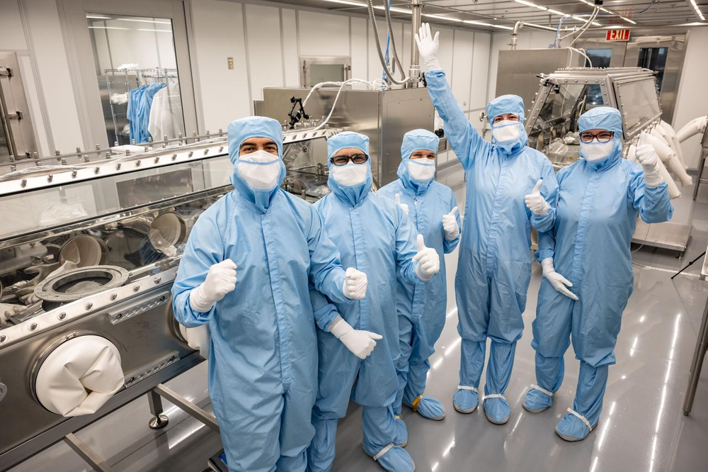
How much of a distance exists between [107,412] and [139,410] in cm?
93

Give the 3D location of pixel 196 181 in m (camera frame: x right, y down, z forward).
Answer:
(-0.75, -0.26, 2.12)

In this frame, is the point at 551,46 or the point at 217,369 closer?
the point at 217,369

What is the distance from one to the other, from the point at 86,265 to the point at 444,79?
1679 mm

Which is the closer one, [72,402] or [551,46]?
[72,402]

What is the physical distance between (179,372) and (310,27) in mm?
4222

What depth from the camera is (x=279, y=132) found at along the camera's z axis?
4.54 feet

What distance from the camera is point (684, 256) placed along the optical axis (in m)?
4.04

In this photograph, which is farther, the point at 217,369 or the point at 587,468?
the point at 587,468

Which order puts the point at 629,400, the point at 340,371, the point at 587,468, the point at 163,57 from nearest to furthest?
1. the point at 340,371
2. the point at 587,468
3. the point at 629,400
4. the point at 163,57

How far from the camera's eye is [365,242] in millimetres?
1596

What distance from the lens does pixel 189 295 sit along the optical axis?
123 centimetres

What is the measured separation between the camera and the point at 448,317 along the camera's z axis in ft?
10.3

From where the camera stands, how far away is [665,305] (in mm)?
3225

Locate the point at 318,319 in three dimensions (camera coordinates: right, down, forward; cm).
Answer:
(-12, 28, 152)

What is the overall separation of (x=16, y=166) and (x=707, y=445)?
3112 mm

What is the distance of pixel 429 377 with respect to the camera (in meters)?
2.50

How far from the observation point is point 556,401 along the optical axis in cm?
230

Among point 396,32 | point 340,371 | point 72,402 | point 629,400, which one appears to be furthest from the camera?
point 396,32

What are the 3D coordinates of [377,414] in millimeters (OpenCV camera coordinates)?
(98, 735, 1830)

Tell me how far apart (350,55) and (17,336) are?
503cm

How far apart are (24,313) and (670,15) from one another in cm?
711

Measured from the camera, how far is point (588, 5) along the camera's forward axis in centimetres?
429
